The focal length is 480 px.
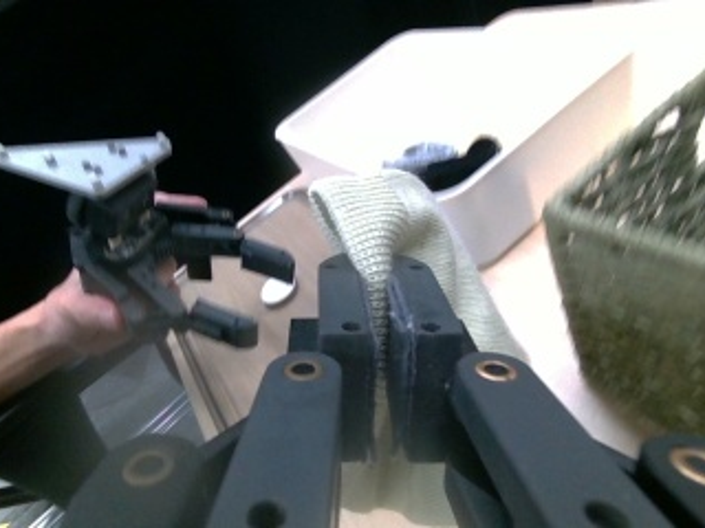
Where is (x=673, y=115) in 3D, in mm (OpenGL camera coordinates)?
(137, 64, -212)

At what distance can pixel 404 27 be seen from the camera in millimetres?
1488

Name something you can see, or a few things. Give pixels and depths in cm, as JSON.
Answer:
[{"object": "sock", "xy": [380, 225], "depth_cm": 12.1}]

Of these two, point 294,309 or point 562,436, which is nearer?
point 562,436

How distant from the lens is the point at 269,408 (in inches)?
2.46

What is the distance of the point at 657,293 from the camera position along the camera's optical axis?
6.62 inches

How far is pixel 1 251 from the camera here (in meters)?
1.11

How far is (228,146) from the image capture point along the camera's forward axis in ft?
4.35

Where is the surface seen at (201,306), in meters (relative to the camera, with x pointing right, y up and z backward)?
(-0.087, -0.025, -0.270)

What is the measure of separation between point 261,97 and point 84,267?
1154 millimetres

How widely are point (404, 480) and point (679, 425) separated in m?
0.16

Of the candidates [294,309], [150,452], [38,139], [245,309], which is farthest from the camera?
[38,139]

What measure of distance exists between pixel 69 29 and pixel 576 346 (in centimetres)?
122.1

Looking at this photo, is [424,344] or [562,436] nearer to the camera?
[562,436]

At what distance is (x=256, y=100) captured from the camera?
4.351 feet

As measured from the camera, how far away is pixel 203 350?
41.9 cm

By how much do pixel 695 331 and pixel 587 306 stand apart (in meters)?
0.04

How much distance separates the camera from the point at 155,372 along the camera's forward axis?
1.58 m
